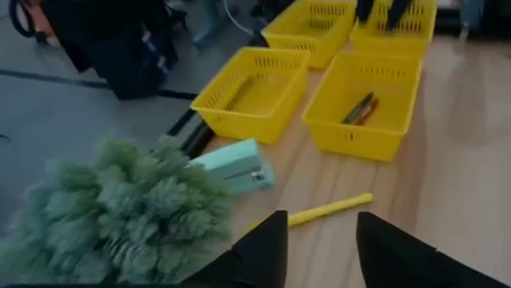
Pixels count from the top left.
1. To narrow the gap between the pale green stapler at (236, 166) and the yellow pencil at (327, 210) by nudging only the yellow pencil at (327, 210), which side of the yellow pencil at (327, 210) do you touch, left or right, in the camera's view?
right
2. If someone wants the gripper to back off from the pale green stapler at (236, 166), which way, left or right, should they move it in the camera's view?
right
